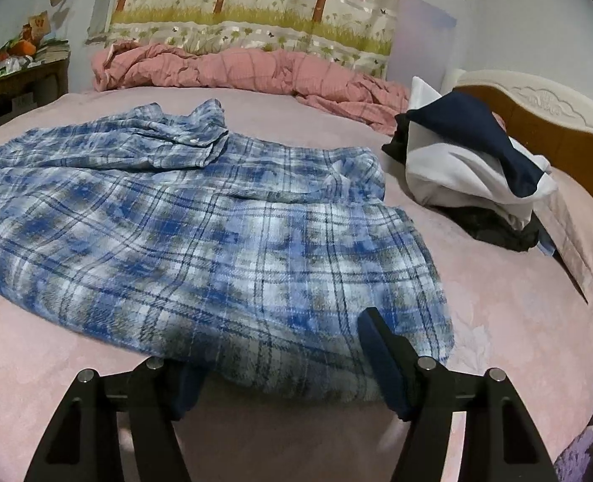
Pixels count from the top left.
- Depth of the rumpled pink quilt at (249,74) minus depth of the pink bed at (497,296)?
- about 69.8 centimetres
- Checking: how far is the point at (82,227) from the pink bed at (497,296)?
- about 34.3 centimetres
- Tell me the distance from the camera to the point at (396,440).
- about 8.6 centimetres
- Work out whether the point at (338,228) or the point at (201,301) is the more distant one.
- the point at (338,228)
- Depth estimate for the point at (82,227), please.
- about 12.7 centimetres
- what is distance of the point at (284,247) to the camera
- about 16.1 centimetres
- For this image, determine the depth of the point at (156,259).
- about 13.6 centimetres
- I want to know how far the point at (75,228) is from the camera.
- about 12.2 centimetres
